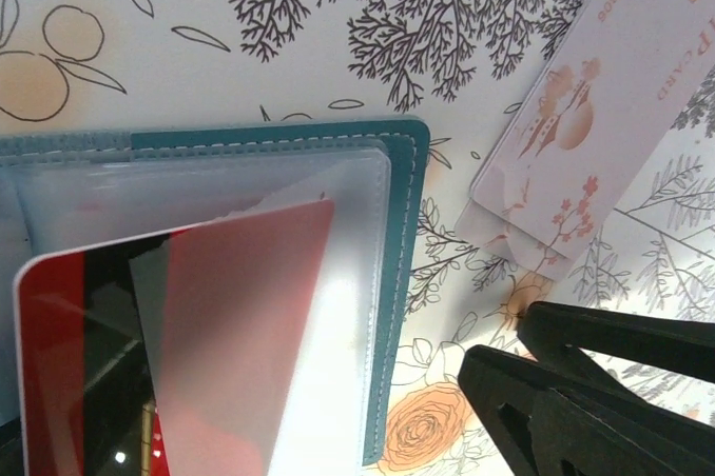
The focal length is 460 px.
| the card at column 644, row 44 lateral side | Right |
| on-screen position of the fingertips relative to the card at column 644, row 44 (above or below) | Below |
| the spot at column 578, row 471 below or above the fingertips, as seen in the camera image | Below |
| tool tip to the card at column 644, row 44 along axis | 0.055 meters |
